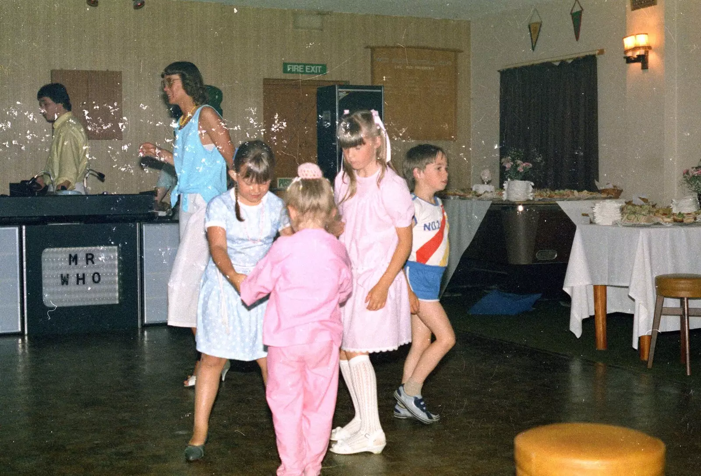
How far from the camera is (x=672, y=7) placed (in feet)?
24.4

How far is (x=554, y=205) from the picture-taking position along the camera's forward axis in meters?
6.00

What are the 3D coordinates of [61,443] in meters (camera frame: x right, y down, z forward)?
(-1.07, 0.76, 2.95)

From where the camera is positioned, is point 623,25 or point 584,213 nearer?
point 584,213

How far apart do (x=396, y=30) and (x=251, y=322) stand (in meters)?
8.09

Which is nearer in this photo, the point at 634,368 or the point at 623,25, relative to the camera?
the point at 634,368

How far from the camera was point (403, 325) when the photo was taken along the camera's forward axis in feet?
9.30

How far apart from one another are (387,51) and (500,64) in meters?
1.43

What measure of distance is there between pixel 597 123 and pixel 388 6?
2.85m

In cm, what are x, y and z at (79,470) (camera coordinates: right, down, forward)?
(-91, 78, 266)

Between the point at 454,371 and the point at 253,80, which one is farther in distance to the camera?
the point at 253,80

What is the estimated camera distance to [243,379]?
12.9ft

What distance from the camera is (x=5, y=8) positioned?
8.36m

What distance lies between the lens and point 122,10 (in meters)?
8.89

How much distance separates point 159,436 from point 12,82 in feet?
21.9

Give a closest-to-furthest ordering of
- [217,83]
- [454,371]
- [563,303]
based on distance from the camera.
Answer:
[454,371]
[563,303]
[217,83]

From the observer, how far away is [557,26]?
884 centimetres

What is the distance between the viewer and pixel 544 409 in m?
3.40

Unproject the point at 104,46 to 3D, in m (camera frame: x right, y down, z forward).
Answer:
(-2.73, -2.13, 8.84)

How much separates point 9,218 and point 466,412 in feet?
10.9

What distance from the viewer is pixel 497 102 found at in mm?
9945

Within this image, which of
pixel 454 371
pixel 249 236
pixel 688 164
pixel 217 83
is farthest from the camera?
pixel 217 83

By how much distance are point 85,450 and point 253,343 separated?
0.79 metres
